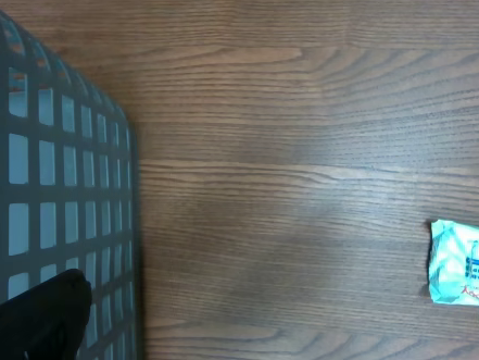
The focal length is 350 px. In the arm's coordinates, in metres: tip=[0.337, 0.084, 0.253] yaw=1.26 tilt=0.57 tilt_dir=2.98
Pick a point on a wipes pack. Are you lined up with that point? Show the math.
Wipes pack: at (473, 249)
Where the gripper would land: (297, 228)
Gap right in the picture ≈ 0.158 m
Gap up in the picture ≈ -0.014 m
Picture right, in the arm's axes = (cos(yaw), sin(yaw)) = (cos(1.26), sin(1.26)) = (0.306, 0.952)
Picture up, in the arm's axes = (-sin(yaw), cos(yaw)) = (-0.952, 0.306)
Move = gap right * picture right + gap up * picture up = 0.158 * (0.306, 0.952) + (-0.014) * (-0.952, 0.306) = (0.062, 0.146) m
Goal = tip + move = (0.337, 0.084) + (0.062, 0.146) = (0.399, 0.230) m
Length of the move = sqrt(0.062^2 + 0.146^2) = 0.159 m
Lined up (within 0.02 m)? 0.159 >= 0.02, so no
